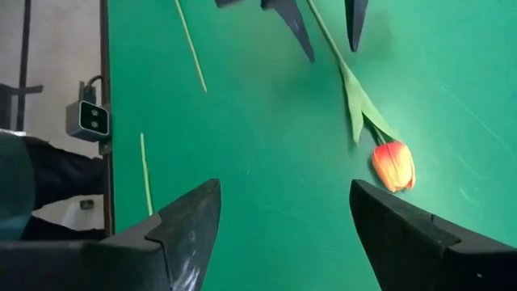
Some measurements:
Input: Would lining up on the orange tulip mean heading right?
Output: yes
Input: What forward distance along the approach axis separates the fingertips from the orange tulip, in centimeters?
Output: 12.3
